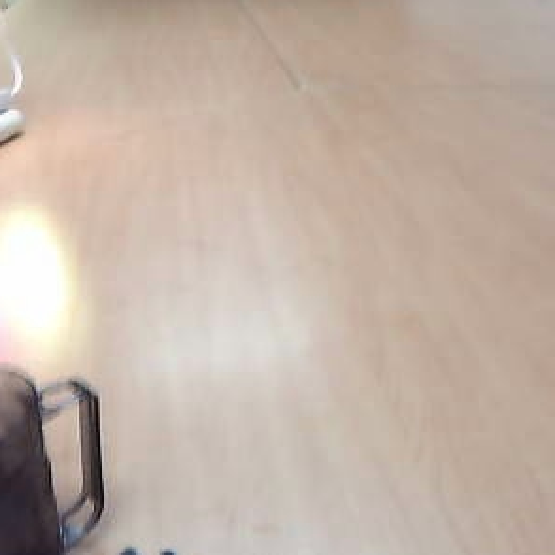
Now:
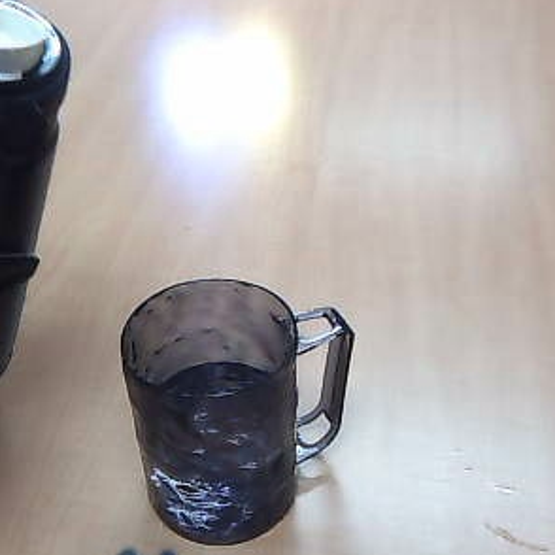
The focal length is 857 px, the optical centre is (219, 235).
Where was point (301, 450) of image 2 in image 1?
[67, 536]
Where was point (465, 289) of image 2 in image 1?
[218, 378]
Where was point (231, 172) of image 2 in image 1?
out of view
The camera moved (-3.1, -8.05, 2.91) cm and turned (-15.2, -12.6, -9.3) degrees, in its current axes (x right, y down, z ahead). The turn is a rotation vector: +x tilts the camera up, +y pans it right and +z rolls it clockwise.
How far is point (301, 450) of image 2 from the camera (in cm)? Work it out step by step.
Same point in image 1: (67, 536)
Lens distortion: small
Corrected for the turn = (67, 536) rotated by (15.2, 12.6, 9.3) degrees = (235, 283)
Disparity in y = 283 - 450 = -167 px
Pixels from centre = 283 - 235 = 48 px
Depth = (focal length × move down - pixels from centre × move ahead) / disparity = (857 × (-8.05) - 48 × 2.91) / (-167) = (-6898.85 - 139.68) / (-167) = -7038.53 / (-167) = 42.1 cm
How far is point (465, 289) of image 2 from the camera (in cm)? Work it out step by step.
Same point in image 1: (218, 378)
Lens distortion: small
Corrected for the turn = (218, 378) rotated by (15.2, 12.6, 9.3) degrees = (404, 163)
Disparity in y = 163 - 289 = -126 px
Pixels from centre = 163 - 235 = -72 px
Depth = (focal length × move down - pixels from centre × move ahead) / disparity = (857 × (-8.05) - (-72) × 2.91) / (-126) = (-6898.85 - (-209.52)) / (-126) = -6689.33 / (-126) = 53.1 cm
